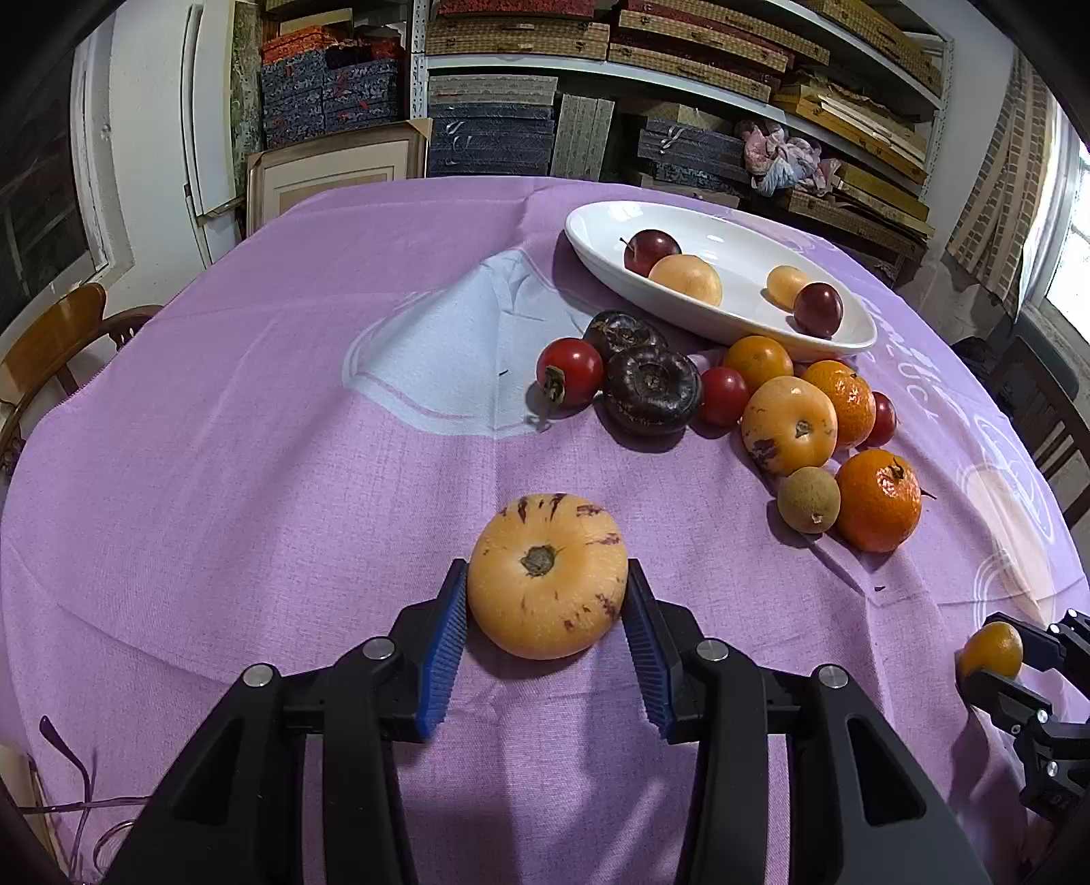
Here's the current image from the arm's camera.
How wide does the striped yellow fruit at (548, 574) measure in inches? 1.6 in
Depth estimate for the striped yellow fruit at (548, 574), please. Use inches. 4.0 in
